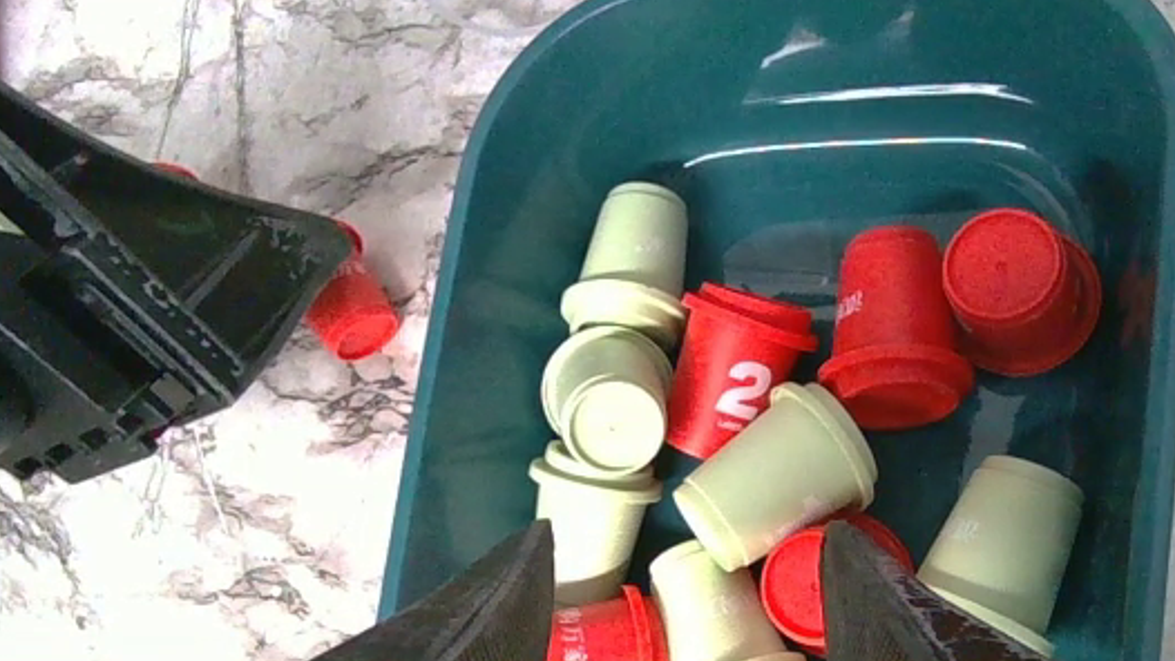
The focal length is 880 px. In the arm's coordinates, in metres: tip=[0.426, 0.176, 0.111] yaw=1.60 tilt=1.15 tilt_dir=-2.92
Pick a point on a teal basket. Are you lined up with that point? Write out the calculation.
Teal basket: pixel (820, 94)
Going straight down, the gripper lands at: (766, 575)
Error right in the picture: about 0.014 m
Error up in the picture: about 0.127 m
Picture right, in the arm's axes = (cos(yaw), sin(yaw)) = (cos(1.60), sin(1.60)) = (-0.029, 1.000)
Picture up, in the arm's axes = (-sin(yaw), cos(yaw)) = (-1.000, -0.029)
Move = error right * picture right + error up * picture up = 0.014 * (-0.029, 1.000) + 0.127 * (-1.000, -0.029) = (-0.127, 0.010) m
New position = tip + move = (0.426, 0.176) + (-0.127, 0.010) = (0.299, 0.186) m
Distance to move = sqrt((-0.127)^2 + 0.010^2) = 0.127 m
Lined up (within 0.02 m)? 0.127 >= 0.02, so no
